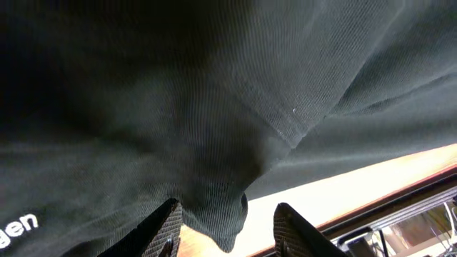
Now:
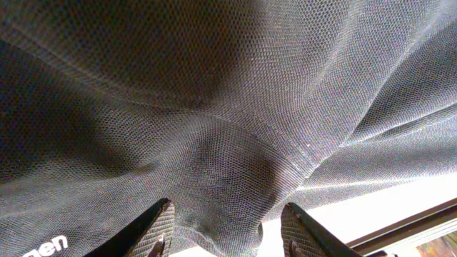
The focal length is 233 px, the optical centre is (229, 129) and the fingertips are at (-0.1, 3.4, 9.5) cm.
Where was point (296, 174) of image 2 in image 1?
[282, 143]
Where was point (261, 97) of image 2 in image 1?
[242, 48]
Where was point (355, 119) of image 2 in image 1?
[344, 83]
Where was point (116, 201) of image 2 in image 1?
[88, 176]
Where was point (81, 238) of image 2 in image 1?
[52, 216]
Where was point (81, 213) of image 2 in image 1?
[50, 189]
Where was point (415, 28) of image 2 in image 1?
out of view
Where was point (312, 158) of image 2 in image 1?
[298, 126]
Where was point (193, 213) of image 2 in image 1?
[174, 187]
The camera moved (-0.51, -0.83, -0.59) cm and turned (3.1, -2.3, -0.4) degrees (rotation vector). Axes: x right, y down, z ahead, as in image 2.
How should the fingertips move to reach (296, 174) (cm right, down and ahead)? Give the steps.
In image 1: (282, 143)
Lens distortion: small
Corrected for the turn = (282, 143) rotated by (-3.1, 2.3, 0.4) degrees = (292, 156)
Parallax in y = 156 - 174 = -18 px
Pixels from centre = 156 - 129 = 27 px
Depth = (focal length * move down - pixels from centre * move ahead) / parallax = (233 * (-0.83) - 27 * (-0.59)) / (-18) = (-193.39 - (-15.93)) / (-18) = -177.46 / (-18) = 9.9 cm
Right of the camera = (x - centre x) * depth / focal length = (296 - 229) * 9.9 / 233 = 2.8 cm
Down from the camera = (y - centre y) * depth / focal length = (174 - 129) * 9.9 / 233 = 1.9 cm
Offset = (right, down, depth) - fingertips = (2.8, 1.9, 9.9) - (-0.1, 3.4, 9.5) = (2.9, -1.5, 0.4) cm
Between the fingers? maybe
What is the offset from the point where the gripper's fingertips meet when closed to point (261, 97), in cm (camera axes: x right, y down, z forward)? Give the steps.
In image 1: (242, 48)
Lens distortion: small
Corrected for the turn = (242, 48) rotated by (-3.1, 2.3, 0.4) degrees = (252, 62)
Parallax in y = 62 - 97 = -35 px
Pixels from centre = 62 - 129 = -67 px
Depth = (focal length * move down - pixels from centre * move ahead) / parallax = (233 * (-0.83) - (-67) * (-0.59)) / (-35) = (-193.39 - 39.53) / (-35) = -232.92 / (-35) = 6.7 cm
Right of the camera = (x - centre x) * depth / focal length = (261 - 229) * 6.7 / 233 = 0.9 cm
Down from the camera = (y - centre y) * depth / focal length = (97 - 129) * 6.7 / 233 = -0.9 cm
Offset = (right, down, depth) - fingertips = (0.9, -0.9, 6.7) - (-0.1, 3.4, 9.5) = (1.0, -4.3, -2.8) cm
Between the fingers? no
